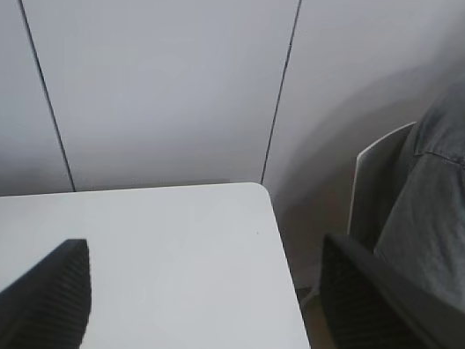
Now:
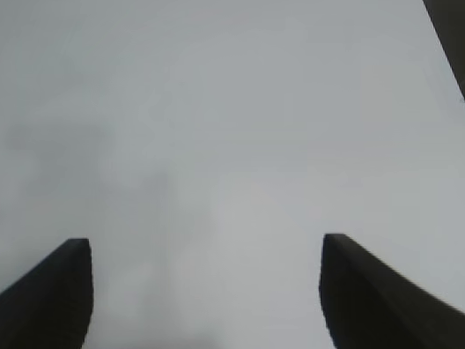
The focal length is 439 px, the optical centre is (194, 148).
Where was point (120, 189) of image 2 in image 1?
out of view
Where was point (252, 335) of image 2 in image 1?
out of view
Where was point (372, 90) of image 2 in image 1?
[223, 336]
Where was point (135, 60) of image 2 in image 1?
hidden
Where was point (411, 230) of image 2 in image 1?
out of view
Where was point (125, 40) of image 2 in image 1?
hidden
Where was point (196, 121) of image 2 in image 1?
out of view
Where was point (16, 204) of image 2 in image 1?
out of view
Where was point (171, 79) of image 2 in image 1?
hidden
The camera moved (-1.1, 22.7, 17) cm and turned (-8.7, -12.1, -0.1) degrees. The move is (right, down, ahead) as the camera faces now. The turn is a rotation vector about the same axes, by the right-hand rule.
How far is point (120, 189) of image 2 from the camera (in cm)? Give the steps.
Match in image 1: out of view, so can't triangulate
Estimated depth ≈ 39.8 cm
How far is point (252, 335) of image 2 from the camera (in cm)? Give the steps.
Match in image 1: out of view, so can't triangulate
Estimated depth ≈ 32.5 cm
